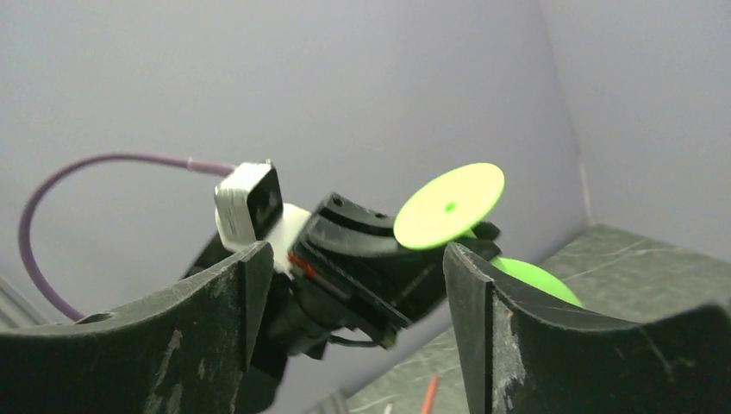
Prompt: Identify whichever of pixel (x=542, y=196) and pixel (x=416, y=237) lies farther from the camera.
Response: The farther one is pixel (x=542, y=196).

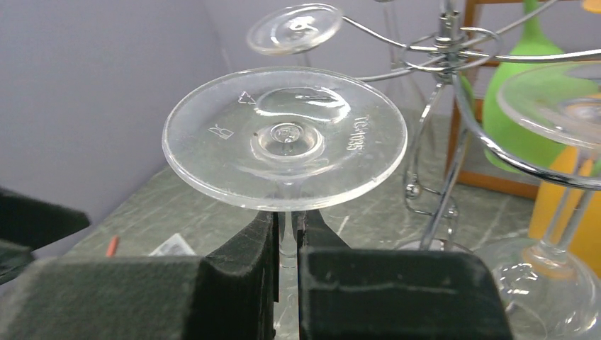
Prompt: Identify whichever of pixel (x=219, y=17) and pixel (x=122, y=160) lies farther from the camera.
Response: The farther one is pixel (x=219, y=17).

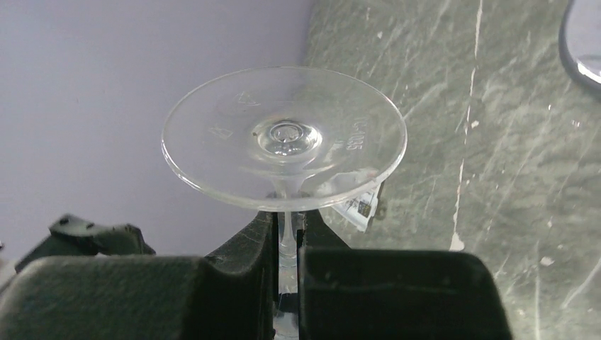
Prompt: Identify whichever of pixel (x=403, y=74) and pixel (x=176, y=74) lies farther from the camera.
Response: The farther one is pixel (x=176, y=74).

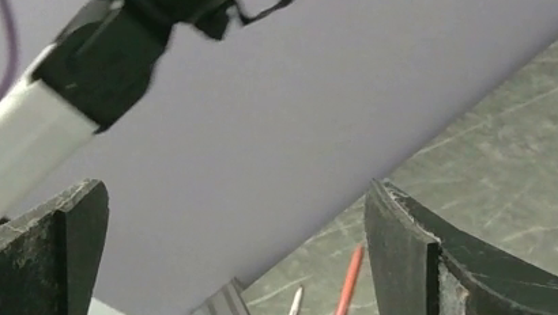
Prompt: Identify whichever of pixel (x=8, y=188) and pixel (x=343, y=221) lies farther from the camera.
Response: The farther one is pixel (x=343, y=221).

